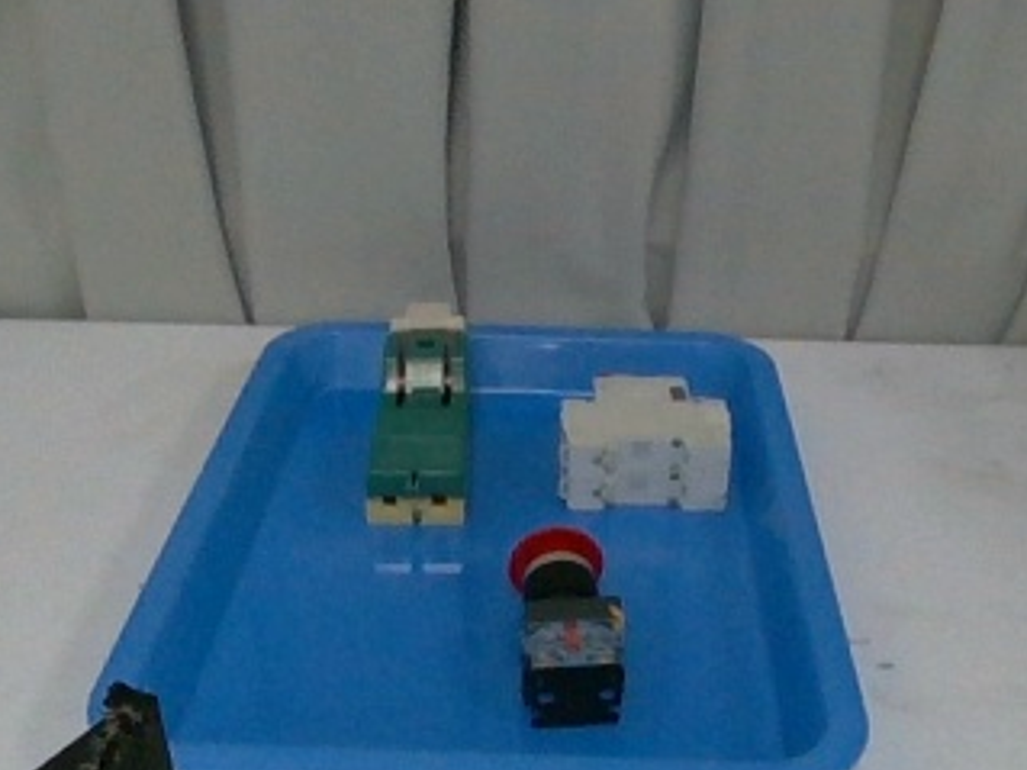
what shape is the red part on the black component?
round, like a mushroom cap
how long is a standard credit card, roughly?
about 85.6 mm
The green-and-beige flat switch @ 416,430 — how wide is it in reality? Roughly is fine.
4 centimeters
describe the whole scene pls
A blue tray with rounded corners sits on a white surface in front of a pale grey pleated curtain or cover. Inside are a green and beige switch-like part at the back left, a boxy white module at the back right, and a black part with a red cap nearer the camera. A dark gripper tip pokes in at the bottom left corner.
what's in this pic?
A blue tray on a white surface holding three electrical-looking parts: a green and beige one, a white one, and a black one with a red round head.
